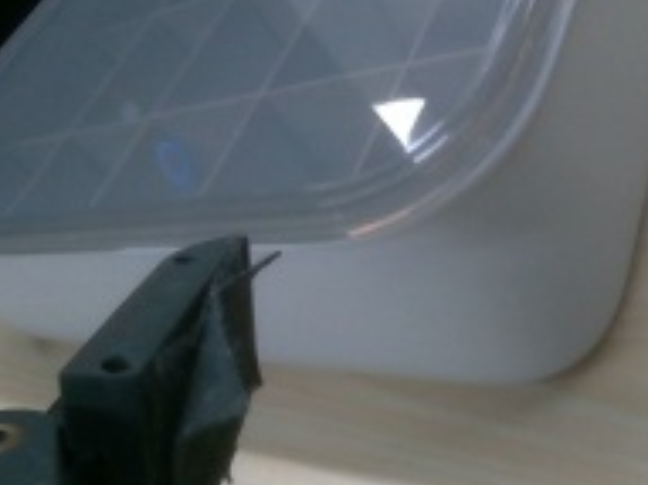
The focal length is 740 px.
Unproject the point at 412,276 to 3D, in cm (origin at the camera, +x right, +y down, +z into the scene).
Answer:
(2.1, 0.8, 16.8)

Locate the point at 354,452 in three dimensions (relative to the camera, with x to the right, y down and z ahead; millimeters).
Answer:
(9, 62, 218)

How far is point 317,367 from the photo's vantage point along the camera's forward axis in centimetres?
24.0

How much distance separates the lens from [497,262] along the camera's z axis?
0.529ft

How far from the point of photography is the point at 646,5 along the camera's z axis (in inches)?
8.09

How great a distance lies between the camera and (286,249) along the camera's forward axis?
0.579 feet

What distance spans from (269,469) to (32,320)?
132mm

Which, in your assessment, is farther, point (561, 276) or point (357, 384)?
point (357, 384)

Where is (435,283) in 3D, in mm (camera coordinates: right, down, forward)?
(26, 9, 168)

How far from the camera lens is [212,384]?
0.084 metres

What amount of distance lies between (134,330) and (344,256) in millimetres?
96

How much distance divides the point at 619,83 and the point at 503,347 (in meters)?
0.076

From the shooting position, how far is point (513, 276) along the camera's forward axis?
0.541ft

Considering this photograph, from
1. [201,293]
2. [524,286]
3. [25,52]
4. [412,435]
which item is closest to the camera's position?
[201,293]

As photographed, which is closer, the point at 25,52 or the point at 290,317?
the point at 290,317

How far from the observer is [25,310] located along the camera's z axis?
0.998 ft

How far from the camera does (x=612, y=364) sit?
188 millimetres

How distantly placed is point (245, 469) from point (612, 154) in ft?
0.482

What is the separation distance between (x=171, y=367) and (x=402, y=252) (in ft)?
0.300

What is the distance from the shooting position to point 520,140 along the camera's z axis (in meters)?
0.147

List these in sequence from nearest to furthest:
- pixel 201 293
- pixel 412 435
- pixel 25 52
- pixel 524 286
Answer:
pixel 201 293 → pixel 524 286 → pixel 412 435 → pixel 25 52

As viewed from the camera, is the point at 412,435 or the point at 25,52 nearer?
the point at 412,435

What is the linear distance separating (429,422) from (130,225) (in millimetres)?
98
